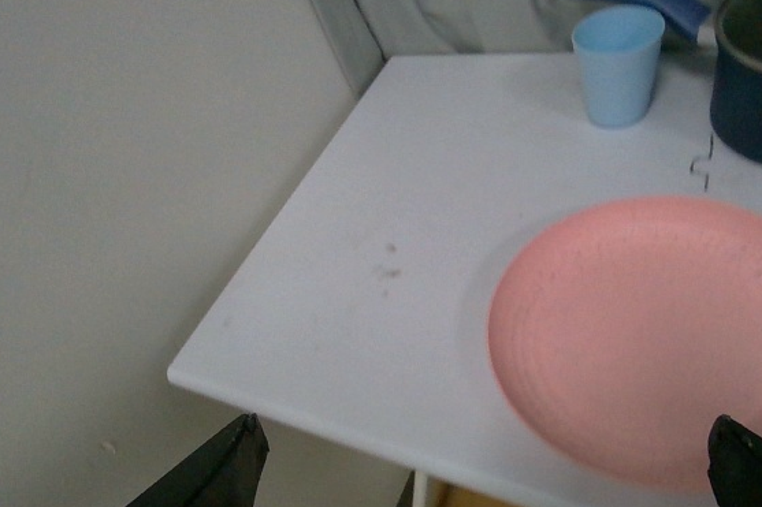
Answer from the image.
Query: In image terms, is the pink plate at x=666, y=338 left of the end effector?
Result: nope
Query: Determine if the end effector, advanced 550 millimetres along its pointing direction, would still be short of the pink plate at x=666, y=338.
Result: nope
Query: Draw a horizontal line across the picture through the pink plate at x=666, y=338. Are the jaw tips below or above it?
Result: below
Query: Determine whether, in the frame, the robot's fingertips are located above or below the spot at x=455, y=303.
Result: below
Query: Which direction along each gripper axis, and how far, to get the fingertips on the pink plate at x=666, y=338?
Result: 160 millimetres to the right; 141 millimetres down; 239 millimetres forward
